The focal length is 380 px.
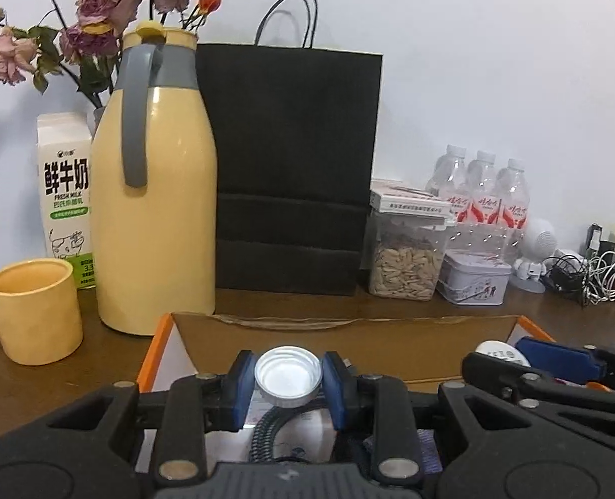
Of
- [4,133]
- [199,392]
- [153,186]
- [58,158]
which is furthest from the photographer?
[4,133]

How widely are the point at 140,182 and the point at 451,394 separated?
0.295 meters

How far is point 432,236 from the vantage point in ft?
1.603

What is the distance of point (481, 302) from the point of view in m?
0.522

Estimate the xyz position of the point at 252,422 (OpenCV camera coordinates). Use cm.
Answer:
(-2.9, 9.2, 18.3)

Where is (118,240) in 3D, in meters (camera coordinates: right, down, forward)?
(-0.178, -0.010, 0.325)

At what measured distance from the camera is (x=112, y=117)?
30.5 cm

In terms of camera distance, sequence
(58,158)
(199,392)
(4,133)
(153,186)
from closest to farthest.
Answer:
(199,392), (153,186), (58,158), (4,133)

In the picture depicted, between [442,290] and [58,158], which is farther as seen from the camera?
[442,290]

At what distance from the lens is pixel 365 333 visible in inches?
11.98

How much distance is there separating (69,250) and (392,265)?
0.427 m

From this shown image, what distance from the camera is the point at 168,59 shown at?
1.013ft

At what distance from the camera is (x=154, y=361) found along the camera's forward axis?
0.698 feet

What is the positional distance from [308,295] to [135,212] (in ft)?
0.866

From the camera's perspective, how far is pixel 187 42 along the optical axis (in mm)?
320

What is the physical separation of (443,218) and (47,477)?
0.486 metres

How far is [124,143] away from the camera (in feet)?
0.891

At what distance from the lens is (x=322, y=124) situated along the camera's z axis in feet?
1.489

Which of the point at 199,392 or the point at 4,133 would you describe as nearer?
the point at 199,392

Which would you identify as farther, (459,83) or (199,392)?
(459,83)

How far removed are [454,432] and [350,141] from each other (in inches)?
16.68

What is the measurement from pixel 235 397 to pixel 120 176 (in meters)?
0.271

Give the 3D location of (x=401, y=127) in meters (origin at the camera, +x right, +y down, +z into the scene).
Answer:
(0.152, -0.198, 0.574)
